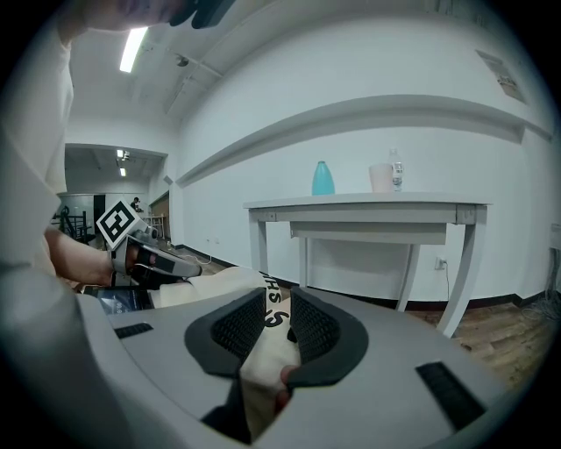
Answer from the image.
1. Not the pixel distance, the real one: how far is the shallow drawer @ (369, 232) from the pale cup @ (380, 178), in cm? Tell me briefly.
About 17.0cm, straight-line.
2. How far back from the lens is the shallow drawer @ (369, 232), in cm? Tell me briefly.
It's about 36.3cm away.
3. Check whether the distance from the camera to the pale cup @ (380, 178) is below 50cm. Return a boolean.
True
